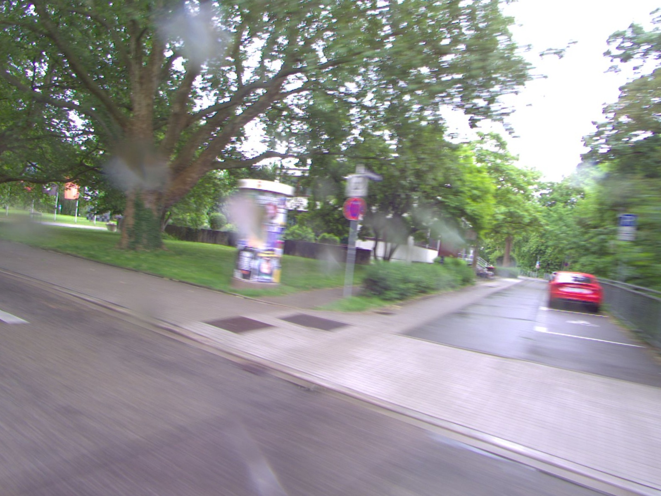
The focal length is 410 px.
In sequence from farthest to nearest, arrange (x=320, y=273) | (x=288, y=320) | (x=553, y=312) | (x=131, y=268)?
(x=320, y=273) → (x=553, y=312) → (x=131, y=268) → (x=288, y=320)

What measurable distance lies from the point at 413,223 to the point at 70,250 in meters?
22.1

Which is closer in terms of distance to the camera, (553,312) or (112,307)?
(112,307)

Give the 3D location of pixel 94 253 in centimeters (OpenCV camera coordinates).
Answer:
(-844, 18, 1497)

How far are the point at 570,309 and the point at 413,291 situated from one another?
6371 mm

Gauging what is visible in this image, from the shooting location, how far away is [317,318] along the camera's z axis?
28.1ft

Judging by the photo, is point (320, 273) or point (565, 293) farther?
point (320, 273)

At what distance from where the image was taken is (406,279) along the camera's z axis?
13355 mm

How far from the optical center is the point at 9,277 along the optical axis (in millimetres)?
9887

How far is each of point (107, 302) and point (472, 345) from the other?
6937 millimetres

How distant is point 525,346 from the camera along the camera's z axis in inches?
300

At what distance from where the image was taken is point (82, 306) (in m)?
7.67

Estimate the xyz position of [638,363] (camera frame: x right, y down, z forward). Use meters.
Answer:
(5.51, 1.99, 7.02)

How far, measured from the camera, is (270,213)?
10.9 m

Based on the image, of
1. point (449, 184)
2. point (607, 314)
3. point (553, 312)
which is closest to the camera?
point (553, 312)

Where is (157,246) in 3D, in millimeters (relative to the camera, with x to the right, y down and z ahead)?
(-6856, -26, 16463)

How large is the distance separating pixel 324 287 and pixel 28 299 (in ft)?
26.4

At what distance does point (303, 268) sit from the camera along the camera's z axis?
20684 mm

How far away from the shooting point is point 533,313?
42.7 ft

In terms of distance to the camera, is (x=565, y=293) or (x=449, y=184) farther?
(x=449, y=184)

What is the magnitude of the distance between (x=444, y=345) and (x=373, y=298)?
502cm

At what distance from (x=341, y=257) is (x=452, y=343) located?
81.6 ft

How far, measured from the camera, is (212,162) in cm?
1723
